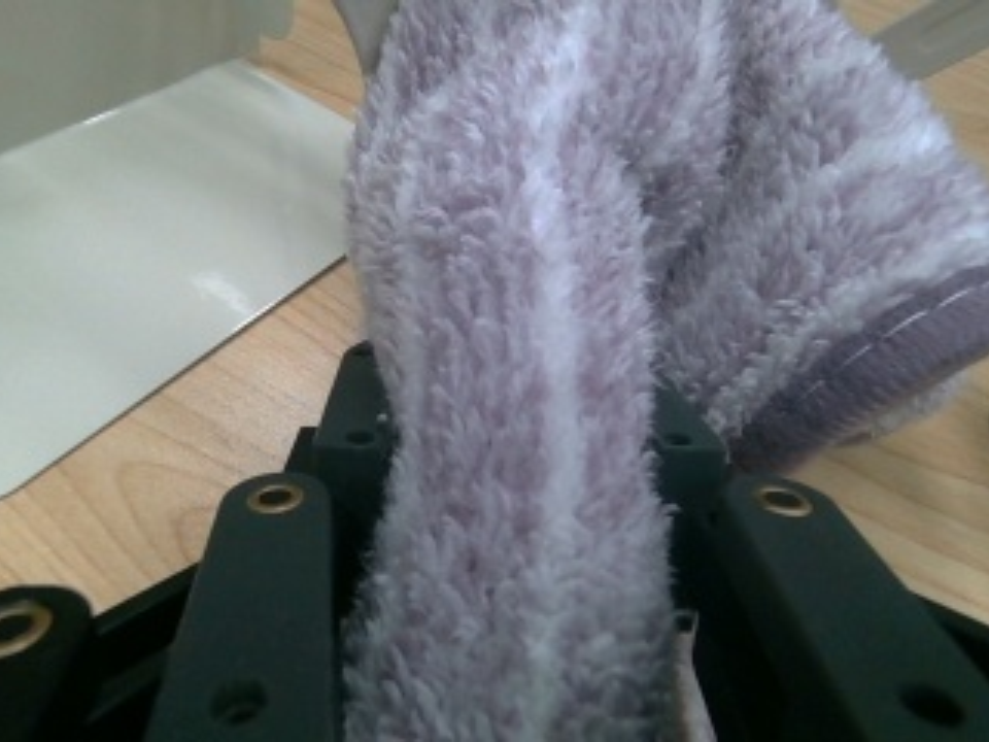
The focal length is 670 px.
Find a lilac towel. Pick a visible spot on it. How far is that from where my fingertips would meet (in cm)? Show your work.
Where the fingertips would meet: at (487, 410), depth ≈ 11.2 cm
Lilac towel: at (666, 193), depth ≈ 9.4 cm
Forward = object depth - fingertip depth = 9.4 - 11.2 = -1.8 cm
Right of the fingertips ≈ 2.4 cm
Down from the fingertips ≈ -3.2 cm
Total distance = √(forward² + right² + down²) = √((-1.8)² + 2.4² + (-3.2)²) = 4.4 cm
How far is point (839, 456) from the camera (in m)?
0.149
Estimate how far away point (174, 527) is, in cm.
11.9
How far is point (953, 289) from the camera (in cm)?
8.0
